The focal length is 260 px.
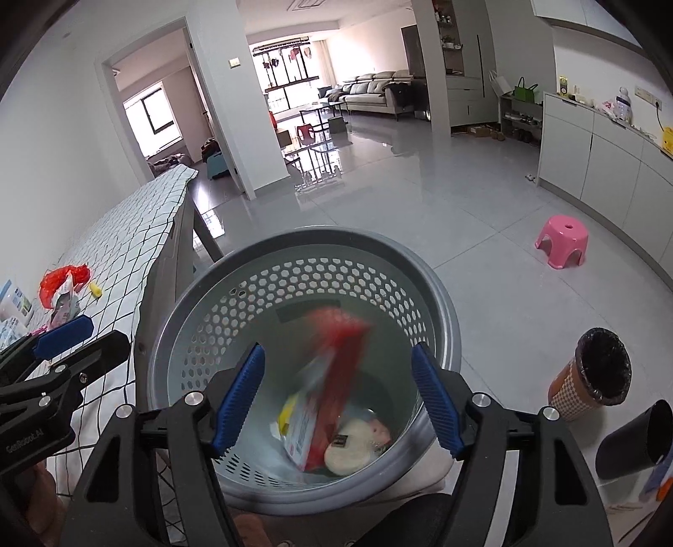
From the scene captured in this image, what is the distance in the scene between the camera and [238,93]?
1552 mm

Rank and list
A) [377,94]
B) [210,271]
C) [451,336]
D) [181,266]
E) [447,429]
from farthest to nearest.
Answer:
1. [377,94]
2. [181,266]
3. [210,271]
4. [451,336]
5. [447,429]

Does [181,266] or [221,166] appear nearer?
[181,266]

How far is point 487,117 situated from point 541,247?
9.050 ft

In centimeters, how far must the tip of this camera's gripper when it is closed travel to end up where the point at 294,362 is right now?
23.8

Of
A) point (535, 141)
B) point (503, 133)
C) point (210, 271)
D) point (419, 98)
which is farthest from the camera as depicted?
point (419, 98)

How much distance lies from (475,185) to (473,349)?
139.7cm

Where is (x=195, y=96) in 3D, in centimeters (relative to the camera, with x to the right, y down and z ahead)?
(-303.3, -407.9, 374.5)

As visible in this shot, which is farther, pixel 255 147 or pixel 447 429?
pixel 255 147

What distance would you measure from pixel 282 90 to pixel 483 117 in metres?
4.708

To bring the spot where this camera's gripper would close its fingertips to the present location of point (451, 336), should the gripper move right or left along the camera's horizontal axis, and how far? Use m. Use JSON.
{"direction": "right", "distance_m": 0.071}

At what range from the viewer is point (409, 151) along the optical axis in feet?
7.762

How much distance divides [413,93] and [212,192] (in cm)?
343.3

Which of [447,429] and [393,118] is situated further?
[393,118]

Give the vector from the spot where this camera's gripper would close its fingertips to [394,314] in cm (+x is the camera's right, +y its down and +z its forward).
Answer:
(5.8, -0.8, 13.7)

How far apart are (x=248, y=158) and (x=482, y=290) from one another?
2.079m

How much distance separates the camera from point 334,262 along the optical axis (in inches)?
11.15

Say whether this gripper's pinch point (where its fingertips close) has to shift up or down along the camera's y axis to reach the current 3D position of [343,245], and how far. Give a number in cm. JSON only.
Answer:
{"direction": "up", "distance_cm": 7.9}

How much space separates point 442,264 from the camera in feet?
3.911

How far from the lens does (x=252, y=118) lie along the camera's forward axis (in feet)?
5.769

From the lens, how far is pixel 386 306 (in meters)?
0.275

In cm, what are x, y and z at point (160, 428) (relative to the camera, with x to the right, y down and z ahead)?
(-5.7, 4.5, 5.9)

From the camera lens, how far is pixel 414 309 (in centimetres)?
21.8

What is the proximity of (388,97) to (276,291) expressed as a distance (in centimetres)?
435.8

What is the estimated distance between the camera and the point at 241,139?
6.028 ft

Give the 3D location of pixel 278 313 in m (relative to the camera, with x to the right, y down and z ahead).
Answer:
(-0.077, 0.034, 0.330)

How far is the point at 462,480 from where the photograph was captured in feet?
0.146
